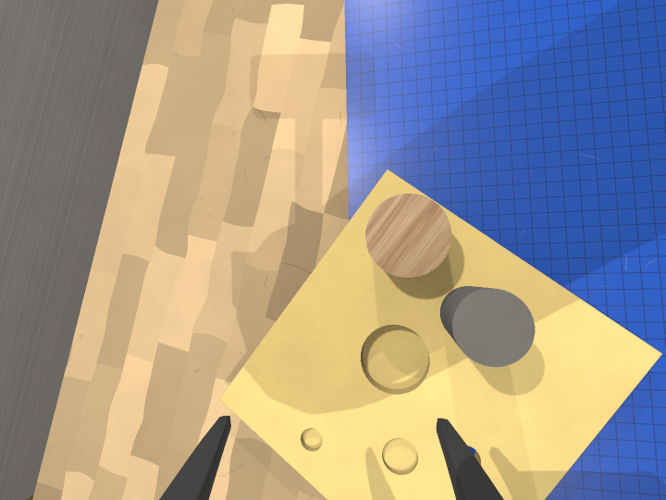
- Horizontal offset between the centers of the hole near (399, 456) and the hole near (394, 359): 57 mm
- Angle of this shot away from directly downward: 12 degrees
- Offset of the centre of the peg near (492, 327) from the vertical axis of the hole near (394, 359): 52 mm
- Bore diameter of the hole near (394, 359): 42 mm
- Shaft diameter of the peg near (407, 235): 45 mm
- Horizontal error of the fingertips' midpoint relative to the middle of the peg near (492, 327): 64 mm
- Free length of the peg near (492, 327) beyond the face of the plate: 66 mm
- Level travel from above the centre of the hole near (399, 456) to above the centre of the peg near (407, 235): 129 mm
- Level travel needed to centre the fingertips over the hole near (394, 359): 15 mm
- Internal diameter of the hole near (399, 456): 21 mm
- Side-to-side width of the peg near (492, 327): 33 mm
